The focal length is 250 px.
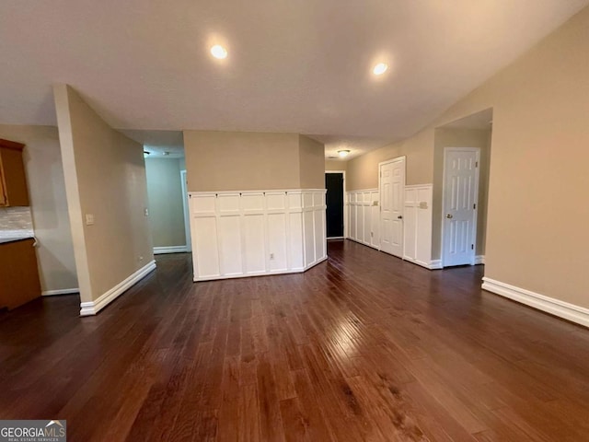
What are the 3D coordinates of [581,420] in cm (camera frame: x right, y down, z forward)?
(162, 112, 142)

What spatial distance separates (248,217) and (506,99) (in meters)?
3.79

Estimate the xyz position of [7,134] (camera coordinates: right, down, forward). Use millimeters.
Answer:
(-3748, -1125, 3279)

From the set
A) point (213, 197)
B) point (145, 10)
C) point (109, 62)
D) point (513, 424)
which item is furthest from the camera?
point (213, 197)

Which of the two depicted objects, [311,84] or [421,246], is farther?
[421,246]

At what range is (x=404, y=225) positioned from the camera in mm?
5039

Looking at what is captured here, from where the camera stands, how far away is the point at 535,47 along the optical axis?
2.71 meters

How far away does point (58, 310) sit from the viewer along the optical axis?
10.1ft

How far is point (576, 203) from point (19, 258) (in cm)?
640

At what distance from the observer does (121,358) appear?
210cm

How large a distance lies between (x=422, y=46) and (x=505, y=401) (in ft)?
10.3

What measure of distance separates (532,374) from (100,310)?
13.9 feet

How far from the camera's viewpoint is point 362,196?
6738 millimetres

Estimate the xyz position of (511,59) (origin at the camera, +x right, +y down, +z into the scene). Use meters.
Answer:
(2.51, -1.87, 2.90)

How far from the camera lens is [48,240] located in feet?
11.5

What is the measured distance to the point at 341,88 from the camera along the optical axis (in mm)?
3197

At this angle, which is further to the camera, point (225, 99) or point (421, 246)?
point (421, 246)

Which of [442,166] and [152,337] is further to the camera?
[442,166]

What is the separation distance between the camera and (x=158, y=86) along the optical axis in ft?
9.53

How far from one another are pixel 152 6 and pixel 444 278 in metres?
4.78

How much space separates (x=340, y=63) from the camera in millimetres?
2789

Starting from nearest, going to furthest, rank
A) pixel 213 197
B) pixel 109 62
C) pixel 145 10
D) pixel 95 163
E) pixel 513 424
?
pixel 513 424
pixel 145 10
pixel 109 62
pixel 95 163
pixel 213 197

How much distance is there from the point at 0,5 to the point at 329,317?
389 centimetres
